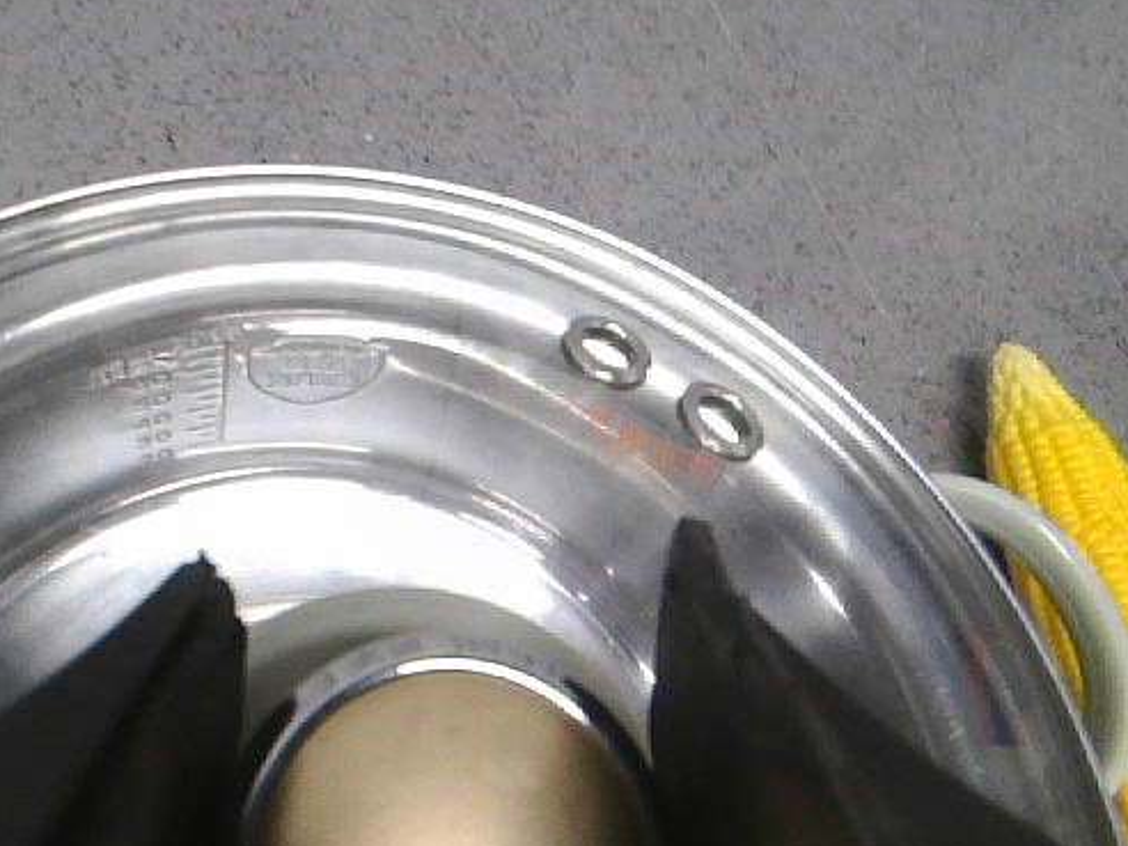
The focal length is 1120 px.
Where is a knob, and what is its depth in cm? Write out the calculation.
Location: (450, 826)
Edge pixels: (241, 820), (652, 820)
Size in the image = 652 − 241 = 411 px
Actual size ≈ 3.7 cm
Distance = focal length × actual size / size in the image = 1120 × 3.7 / 411 = 10.1 cm
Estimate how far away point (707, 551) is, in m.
0.121
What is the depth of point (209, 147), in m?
0.369
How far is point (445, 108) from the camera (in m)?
0.399
